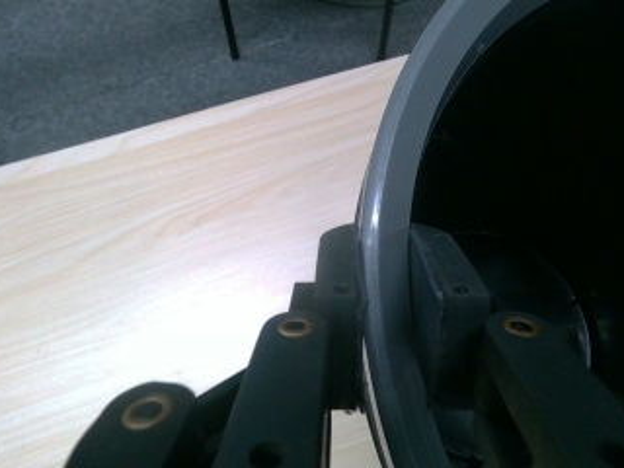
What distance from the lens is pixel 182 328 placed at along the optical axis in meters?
0.369

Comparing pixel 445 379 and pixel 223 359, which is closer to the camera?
pixel 445 379

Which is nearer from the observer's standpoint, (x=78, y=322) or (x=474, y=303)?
(x=474, y=303)

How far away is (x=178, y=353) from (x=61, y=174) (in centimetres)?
20.5

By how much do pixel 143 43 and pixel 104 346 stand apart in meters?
1.151

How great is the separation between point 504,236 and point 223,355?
0.811 feet

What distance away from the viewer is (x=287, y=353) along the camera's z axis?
0.065 meters

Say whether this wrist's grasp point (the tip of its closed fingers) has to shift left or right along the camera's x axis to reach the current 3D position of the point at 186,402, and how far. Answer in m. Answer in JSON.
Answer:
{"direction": "left", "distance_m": 0.035}

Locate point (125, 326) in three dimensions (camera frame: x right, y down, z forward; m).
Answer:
(-0.157, 0.079, 0.370)

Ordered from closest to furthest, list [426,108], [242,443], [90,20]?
1. [242,443]
2. [426,108]
3. [90,20]

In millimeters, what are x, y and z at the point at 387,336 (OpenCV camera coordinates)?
(16, 22, 89)

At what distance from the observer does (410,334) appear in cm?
9.0

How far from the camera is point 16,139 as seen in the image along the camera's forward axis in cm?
118.5

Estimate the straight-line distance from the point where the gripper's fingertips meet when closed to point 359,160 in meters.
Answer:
0.310

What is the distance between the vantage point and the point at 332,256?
3.57 inches

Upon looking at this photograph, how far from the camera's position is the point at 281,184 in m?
0.405

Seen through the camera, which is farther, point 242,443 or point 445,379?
point 445,379

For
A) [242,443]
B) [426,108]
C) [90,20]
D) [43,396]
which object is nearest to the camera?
[242,443]

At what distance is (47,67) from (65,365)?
119.3 centimetres

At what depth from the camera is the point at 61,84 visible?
123.1cm

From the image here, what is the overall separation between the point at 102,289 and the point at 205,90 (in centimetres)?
95.1

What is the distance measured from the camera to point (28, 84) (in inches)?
48.63

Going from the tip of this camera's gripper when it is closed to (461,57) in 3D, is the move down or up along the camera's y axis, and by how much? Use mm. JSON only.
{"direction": "up", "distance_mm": 53}

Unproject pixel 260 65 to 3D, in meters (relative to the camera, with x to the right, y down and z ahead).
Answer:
(-0.146, -0.486, 1.231)

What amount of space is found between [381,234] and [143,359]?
12.88 inches

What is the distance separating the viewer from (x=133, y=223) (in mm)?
397

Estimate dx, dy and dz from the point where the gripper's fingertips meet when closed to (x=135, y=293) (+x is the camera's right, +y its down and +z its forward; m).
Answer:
(-0.170, 0.044, 0.266)
